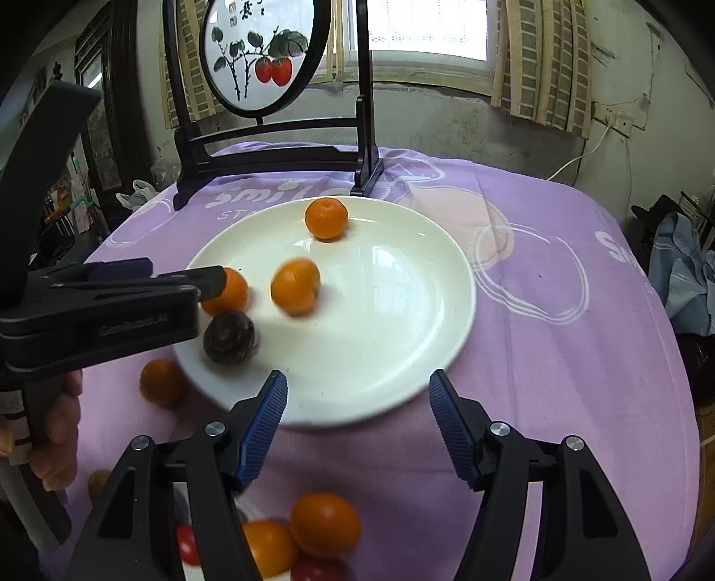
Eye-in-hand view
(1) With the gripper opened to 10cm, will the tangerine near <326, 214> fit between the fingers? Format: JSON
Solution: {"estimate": true}
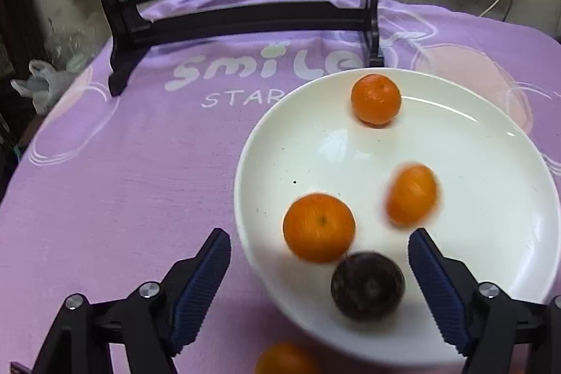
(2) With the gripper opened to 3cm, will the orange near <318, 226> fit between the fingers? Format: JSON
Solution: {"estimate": false}
